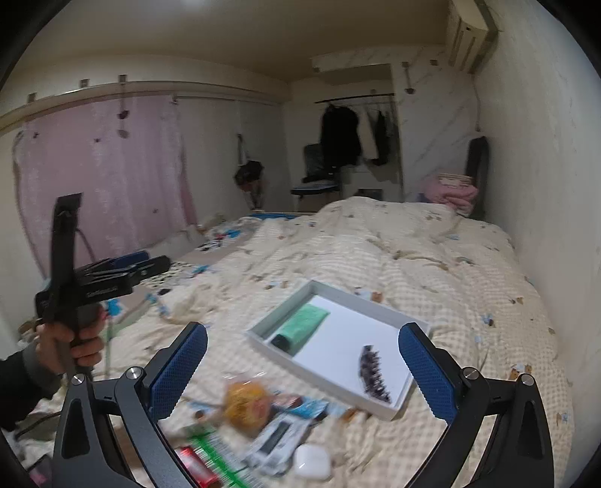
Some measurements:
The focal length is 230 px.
The picture puts the surface at (318, 393) at a depth of 0.29 meters.
A string stretched from the green tube at (300, 324) to the dark hair clip at (373, 369) would measure 0.15 meters.
Checking the surface at (430, 120) against the dark hair clip at (373, 369), the farther from the camera turns out to be the surface at (430, 120).
Straight-line distance, the surface at (363, 116) to the surface at (430, 120): 0.64 meters.
The green tube at (300, 324) is at a depth of 0.40 meters.
From the camera, the surface at (236, 164) is more distant than the surface at (189, 158) by 0.49 meters.
In this image, the depth of the surface at (204, 134) is roughly 1.74 meters.
Checking the surface at (363, 116) against the surface at (281, 448), the farther from the camera turns out to be the surface at (363, 116).
